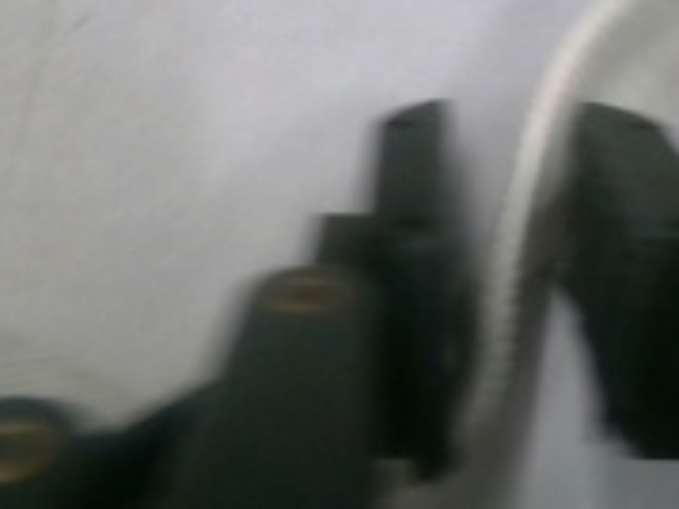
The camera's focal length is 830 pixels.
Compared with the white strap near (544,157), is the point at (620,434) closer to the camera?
yes
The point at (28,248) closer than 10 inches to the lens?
yes
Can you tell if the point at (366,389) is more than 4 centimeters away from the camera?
yes
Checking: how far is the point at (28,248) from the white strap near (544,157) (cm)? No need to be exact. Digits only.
7
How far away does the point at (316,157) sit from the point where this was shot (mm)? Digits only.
114
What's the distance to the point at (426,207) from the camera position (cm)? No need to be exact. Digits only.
9
